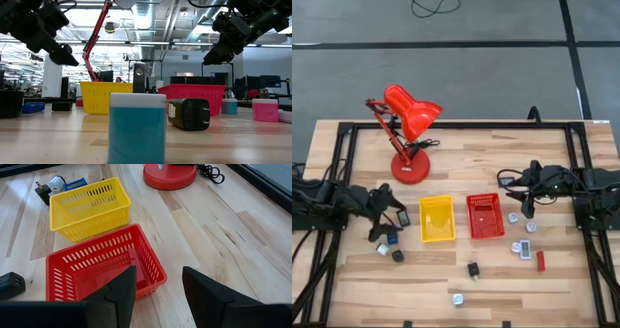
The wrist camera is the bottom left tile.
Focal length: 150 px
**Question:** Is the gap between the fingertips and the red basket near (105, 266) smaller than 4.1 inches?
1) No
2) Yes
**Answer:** 1)

